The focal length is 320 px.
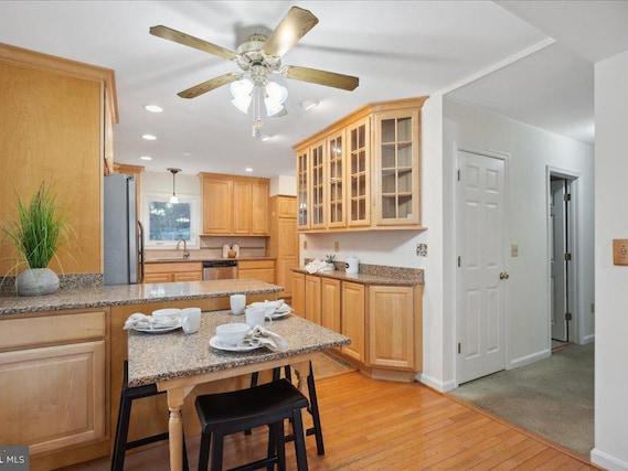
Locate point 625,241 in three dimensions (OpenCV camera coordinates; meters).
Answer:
(1.59, 0.03, 1.69)

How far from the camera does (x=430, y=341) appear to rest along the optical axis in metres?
2.77

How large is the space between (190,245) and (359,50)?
4943 millimetres

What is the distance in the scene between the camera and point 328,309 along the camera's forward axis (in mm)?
3421

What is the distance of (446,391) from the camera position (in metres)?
2.67

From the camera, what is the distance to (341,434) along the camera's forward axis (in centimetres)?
208

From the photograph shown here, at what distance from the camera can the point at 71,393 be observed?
1.73 metres

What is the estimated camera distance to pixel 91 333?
1779 millimetres

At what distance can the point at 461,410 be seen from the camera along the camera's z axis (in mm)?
2389

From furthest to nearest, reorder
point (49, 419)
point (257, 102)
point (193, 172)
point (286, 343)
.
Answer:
point (193, 172), point (257, 102), point (49, 419), point (286, 343)

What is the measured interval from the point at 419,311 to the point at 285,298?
384 centimetres

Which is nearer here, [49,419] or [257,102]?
[49,419]

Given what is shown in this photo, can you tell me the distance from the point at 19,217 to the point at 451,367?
3.41 meters

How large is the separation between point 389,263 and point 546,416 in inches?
64.1

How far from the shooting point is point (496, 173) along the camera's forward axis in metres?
3.10

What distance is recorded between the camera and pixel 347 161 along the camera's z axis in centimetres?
336

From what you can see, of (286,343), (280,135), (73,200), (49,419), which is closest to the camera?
(286,343)

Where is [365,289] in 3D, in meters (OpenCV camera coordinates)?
(0.46, 0.49, 2.92)

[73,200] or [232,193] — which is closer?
[73,200]

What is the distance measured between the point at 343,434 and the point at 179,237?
4887mm

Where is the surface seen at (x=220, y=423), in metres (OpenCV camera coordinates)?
(-0.34, 0.67, 1.14)

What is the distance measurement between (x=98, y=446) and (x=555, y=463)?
102 inches

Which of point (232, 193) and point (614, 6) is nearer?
point (614, 6)
